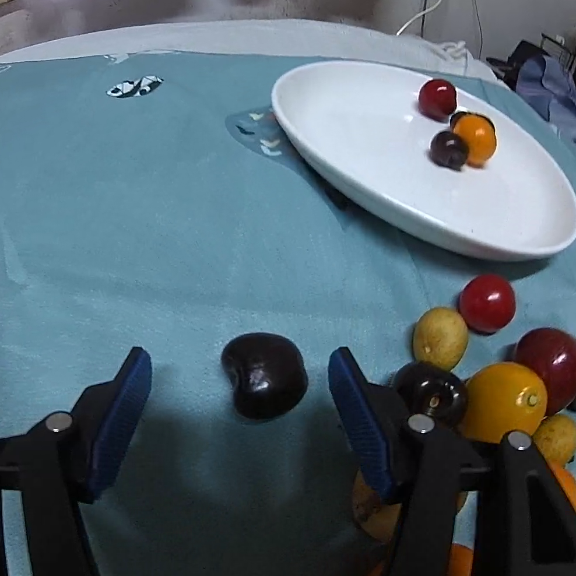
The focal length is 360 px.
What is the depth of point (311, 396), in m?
0.131
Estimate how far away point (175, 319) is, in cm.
15.1
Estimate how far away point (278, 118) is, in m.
0.205
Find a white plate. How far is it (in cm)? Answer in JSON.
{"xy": [355, 140], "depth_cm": 24.6}
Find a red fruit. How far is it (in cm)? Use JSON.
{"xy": [437, 98], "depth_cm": 26.7}
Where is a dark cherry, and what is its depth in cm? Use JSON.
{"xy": [265, 383], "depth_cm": 11.4}
